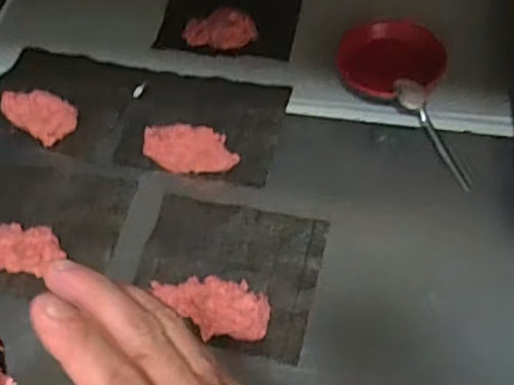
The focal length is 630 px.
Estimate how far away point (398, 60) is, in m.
0.789
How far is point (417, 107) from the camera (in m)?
0.765
